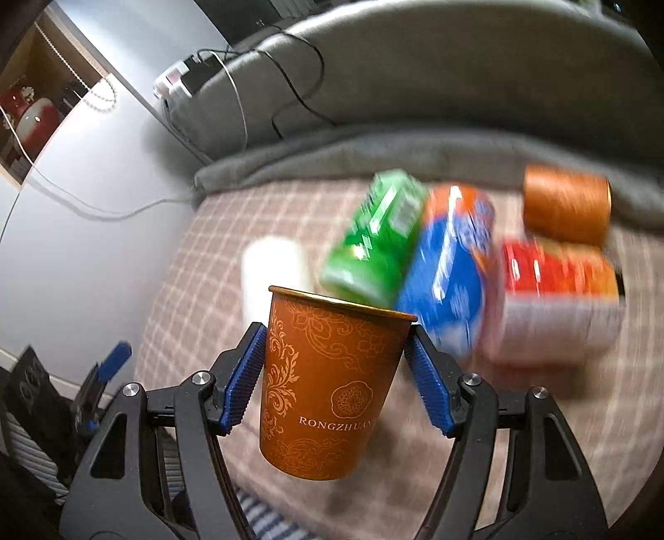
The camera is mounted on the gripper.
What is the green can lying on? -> a checked cloth
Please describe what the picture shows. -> A robot gripper is at an orange-brown cup with gold patterns, above a checked cloth where several cans and other containers lie in front of grey fabric.
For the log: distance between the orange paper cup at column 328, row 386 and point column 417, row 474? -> 15.5 cm
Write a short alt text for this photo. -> A black gripper with blue pads around a patterned orange cup, with colourful cans behind it.
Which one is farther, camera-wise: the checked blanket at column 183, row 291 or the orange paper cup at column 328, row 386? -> the checked blanket
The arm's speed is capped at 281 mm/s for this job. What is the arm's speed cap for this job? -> 281 mm/s
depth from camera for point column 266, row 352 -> 10.2 cm
